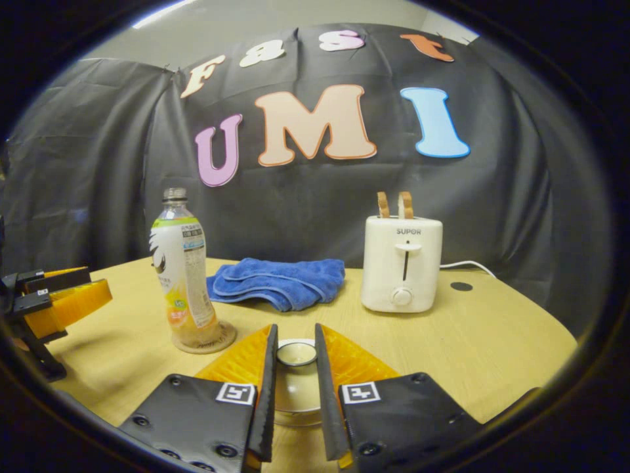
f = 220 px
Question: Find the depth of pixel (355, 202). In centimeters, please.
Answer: roughly 66.6 cm

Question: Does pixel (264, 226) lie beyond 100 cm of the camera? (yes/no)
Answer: no

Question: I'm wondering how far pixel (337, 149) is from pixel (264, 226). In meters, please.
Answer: roughly 0.421 m

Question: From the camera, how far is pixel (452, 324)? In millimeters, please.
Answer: roughly 274 mm

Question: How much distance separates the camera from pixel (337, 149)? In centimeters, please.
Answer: roughly 64.3 cm

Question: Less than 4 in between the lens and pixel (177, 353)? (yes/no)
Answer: no

